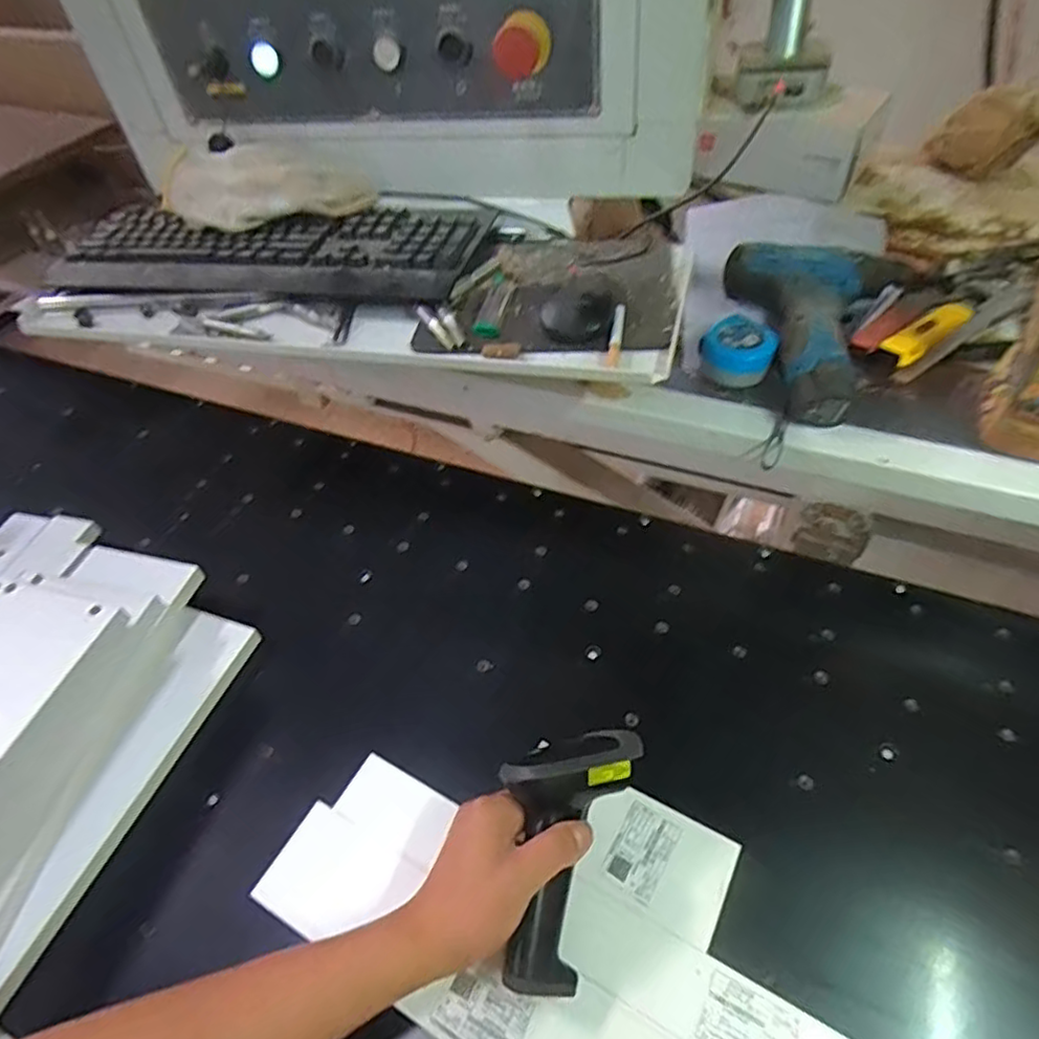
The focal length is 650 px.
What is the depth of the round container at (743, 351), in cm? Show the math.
Edge pixels: (698, 349), (778, 349)
Physical size ≈ 7.6 cm
Size in the image = 778 - 698 = 80 px
Depth = focal length · physical size / size in the image = 650 · 7.6 / 80 = 61.8 cm
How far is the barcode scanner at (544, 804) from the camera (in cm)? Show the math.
Edge pixels: (591, 731), (515, 993)
Physical size ≈ 18.2 cm
Size in the image = √((591 - 515)² + (993 - 731)²) = 273 px
Depth = focal length · physical size / size in the image = 650 · 18.2 / 273 = 43.3 cm
